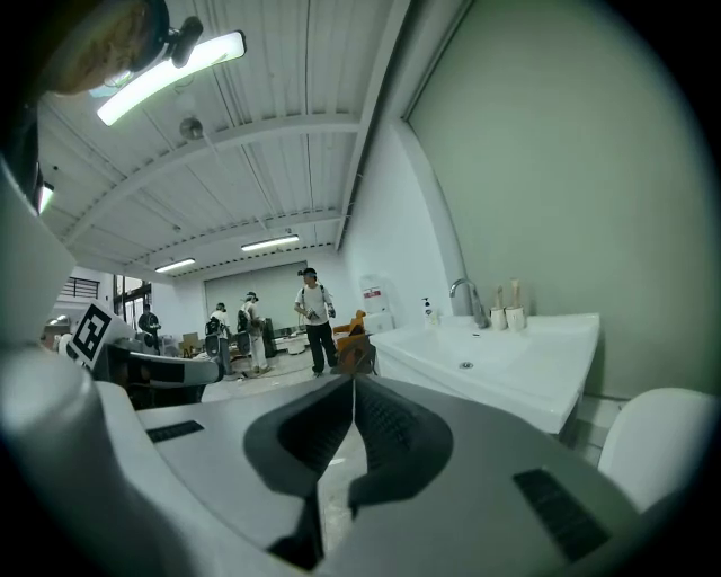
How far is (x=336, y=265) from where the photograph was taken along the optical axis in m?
4.568

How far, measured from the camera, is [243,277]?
13.675ft

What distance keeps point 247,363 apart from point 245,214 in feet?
10.810

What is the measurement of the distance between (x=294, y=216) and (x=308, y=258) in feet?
5.165

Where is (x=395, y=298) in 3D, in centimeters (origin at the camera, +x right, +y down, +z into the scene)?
(42.3, 8.7, 183.7)

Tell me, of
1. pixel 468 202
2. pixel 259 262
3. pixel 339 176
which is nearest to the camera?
pixel 468 202

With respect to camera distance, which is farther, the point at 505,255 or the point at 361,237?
the point at 361,237

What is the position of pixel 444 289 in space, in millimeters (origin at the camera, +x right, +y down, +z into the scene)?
(576, -7, 1055)

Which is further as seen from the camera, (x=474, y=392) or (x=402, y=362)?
(x=402, y=362)

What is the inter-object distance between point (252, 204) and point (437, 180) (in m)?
2.724

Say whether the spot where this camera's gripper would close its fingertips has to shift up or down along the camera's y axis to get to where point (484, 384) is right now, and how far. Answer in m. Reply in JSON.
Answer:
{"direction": "down", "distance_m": 0.163}

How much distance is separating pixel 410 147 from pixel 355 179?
140.6 cm

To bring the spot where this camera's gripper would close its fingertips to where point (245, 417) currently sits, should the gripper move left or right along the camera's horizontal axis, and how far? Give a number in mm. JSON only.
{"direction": "left", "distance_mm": 38}

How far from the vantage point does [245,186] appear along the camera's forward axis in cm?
194.3

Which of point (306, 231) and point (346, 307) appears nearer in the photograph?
point (306, 231)

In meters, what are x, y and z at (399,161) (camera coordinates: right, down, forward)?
(0.354, -1.084, 1.217)

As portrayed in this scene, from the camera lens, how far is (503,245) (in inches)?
28.71

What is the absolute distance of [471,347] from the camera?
738 millimetres

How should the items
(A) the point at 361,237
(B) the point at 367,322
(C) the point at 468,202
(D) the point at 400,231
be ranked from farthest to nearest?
(A) the point at 361,237 > (B) the point at 367,322 > (D) the point at 400,231 > (C) the point at 468,202

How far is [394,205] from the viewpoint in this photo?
148.4 centimetres

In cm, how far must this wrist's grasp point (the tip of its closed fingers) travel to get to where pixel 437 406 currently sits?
6.0

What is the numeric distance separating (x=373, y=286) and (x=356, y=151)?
161.6 centimetres

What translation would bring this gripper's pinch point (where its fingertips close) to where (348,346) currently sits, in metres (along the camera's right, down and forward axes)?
(-0.090, 0.577, 1.741)

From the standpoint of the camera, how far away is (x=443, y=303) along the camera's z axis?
1089 mm

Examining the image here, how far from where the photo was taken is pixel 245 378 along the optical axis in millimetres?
2667

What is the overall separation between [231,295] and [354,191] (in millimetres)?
4129

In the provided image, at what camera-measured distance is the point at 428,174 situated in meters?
1.099
